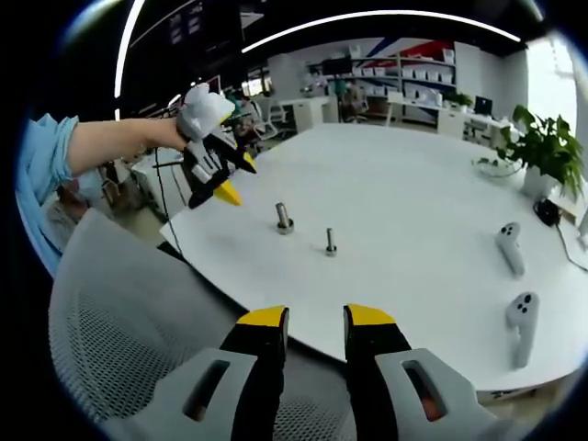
i need the depth for point x=348, y=147
Answer: I'd estimate 78.1 cm.
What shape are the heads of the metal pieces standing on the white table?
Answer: Round
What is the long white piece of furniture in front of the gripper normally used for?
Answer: Working or placing things on
Verify: the stud @ x=284, y=218 has smaller depth from the camera than point x=205, y=304. (Y/N)
Answer: N.
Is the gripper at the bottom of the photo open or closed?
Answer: Open
distance camera point x=254, y=189
Answer: 59.7 cm from the camera.
If I'm looking through this camera, how far away is point x=363, y=291?
Answer: Approximately 28.1 cm.
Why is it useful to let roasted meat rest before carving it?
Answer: Resting helps the meat keep more of its juices when it is cut.
